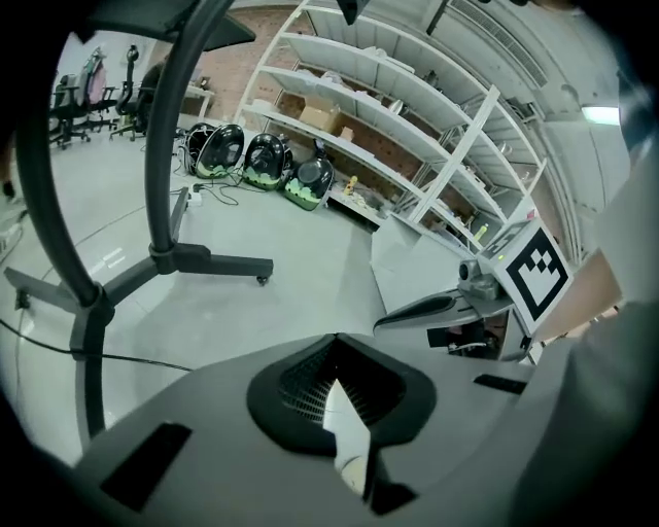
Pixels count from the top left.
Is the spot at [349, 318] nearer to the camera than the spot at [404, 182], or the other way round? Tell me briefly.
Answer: Pretty sure it's the spot at [349, 318].
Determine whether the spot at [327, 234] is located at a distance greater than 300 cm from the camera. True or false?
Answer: False
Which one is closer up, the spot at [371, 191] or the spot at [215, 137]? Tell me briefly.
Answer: The closer one is the spot at [215, 137].
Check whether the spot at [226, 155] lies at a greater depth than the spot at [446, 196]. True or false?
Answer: False
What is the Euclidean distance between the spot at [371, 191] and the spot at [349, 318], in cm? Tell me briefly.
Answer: 170.7 cm or so.
